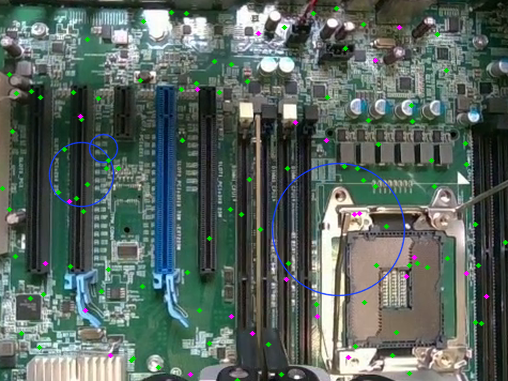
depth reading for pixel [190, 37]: 213mm
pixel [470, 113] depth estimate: 221mm
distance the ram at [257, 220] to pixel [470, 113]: 123mm
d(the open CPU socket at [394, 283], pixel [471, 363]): 59mm
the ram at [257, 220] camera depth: 207mm
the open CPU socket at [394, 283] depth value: 221mm
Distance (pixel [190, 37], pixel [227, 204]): 88mm
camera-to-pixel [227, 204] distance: 213mm
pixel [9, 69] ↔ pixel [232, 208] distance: 131mm
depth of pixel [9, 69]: 200mm
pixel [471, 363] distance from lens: 226mm
